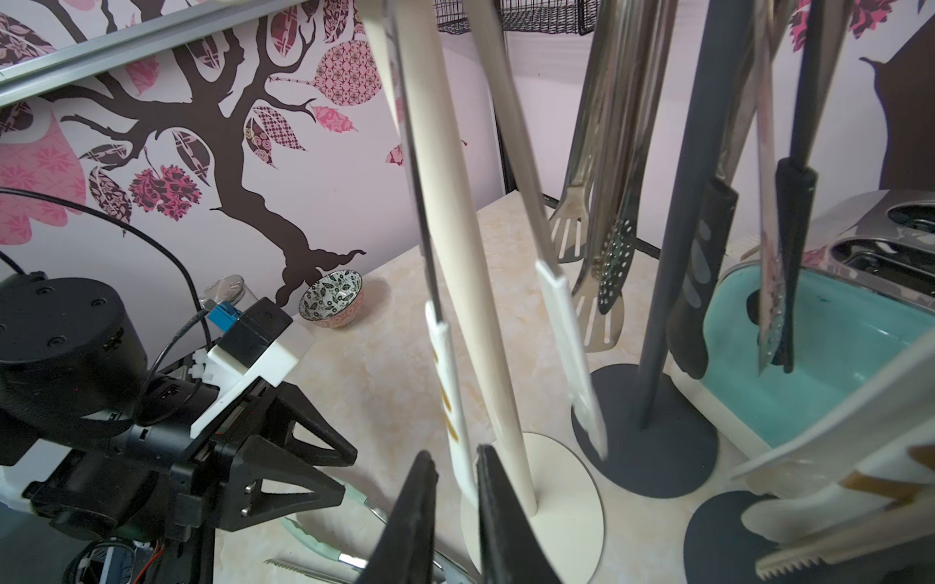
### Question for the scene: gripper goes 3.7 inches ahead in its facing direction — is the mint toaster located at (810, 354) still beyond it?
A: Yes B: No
A: Yes

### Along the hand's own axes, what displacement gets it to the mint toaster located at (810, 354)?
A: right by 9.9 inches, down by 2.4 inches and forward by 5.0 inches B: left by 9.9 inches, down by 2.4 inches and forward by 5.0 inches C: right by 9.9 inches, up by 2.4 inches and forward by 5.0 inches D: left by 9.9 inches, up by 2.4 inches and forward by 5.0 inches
A: right by 9.9 inches, down by 2.4 inches and forward by 5.0 inches

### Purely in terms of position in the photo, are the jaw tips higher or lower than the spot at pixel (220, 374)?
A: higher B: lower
B: lower

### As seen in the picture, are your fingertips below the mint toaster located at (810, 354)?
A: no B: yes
B: yes

